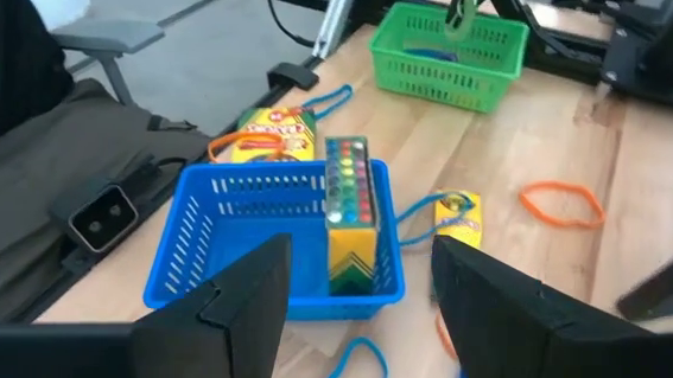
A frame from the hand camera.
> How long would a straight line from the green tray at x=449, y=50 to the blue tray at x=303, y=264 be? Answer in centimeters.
That's roughly 33 cm.
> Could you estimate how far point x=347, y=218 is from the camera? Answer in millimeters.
That's 205 mm.
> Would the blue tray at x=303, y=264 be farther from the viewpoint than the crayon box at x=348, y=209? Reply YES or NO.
YES.
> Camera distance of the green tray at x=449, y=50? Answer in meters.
Maybe 0.47 m.
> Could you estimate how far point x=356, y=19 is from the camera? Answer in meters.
That's 0.53 m.
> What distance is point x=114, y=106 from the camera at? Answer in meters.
Somewhere near 0.74 m.
